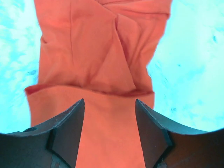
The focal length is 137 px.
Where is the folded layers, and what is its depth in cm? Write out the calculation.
Pixel: (105, 63)
Opposite edges: (38, 75), (152, 86)
Apparent size = √((152 - 38)² + (86 - 75)²) = 115 px
Real size ≈ 21.5 cm
Depth = focal length · real size / apparent size = 137 · 21.5 / 115 = 25.6 cm
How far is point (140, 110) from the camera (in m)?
0.124
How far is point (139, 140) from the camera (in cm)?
24.0
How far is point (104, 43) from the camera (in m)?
0.238
